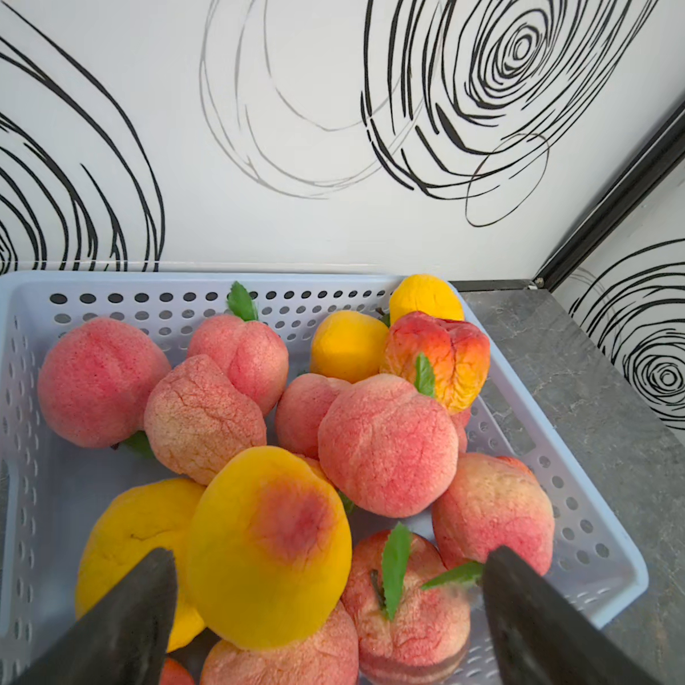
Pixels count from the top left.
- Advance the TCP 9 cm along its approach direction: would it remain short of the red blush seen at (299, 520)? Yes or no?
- no
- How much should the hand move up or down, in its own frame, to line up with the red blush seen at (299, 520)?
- The up/down offset of the red blush seen at (299, 520) from the tool axis, in gripper coordinates, is 3.3 cm down.
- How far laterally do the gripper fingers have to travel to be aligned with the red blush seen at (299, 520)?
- In the left-right direction, the red blush seen at (299, 520) is displaced from the claw by 1.1 cm left.
